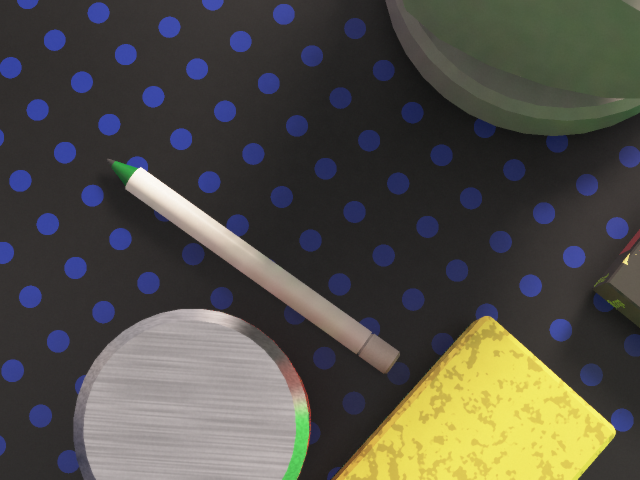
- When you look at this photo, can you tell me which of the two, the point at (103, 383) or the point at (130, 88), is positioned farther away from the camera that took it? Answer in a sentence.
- Of the point at (103, 383) and the point at (130, 88), the one with the larger depth is the point at (130, 88).
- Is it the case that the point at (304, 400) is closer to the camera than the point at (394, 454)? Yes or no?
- yes
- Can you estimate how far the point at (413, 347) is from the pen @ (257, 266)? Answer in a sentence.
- The segment joining the pen @ (257, 266) and the point at (413, 347) has a length of 2.8 inches.
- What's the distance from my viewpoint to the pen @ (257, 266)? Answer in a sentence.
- The estimated depth of the pen @ (257, 266) from the camera is 19.0 inches.
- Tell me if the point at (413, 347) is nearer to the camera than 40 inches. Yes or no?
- yes
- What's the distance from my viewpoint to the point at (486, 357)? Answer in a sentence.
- Measured from the camera, the point at (486, 357) is 17.8 inches away.
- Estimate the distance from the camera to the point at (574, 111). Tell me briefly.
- The scene depth at the point at (574, 111) is 18.4 inches.
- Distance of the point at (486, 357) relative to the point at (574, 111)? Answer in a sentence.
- The direct distance between the point at (574, 111) and the point at (486, 357) works out to 4.0 inches.
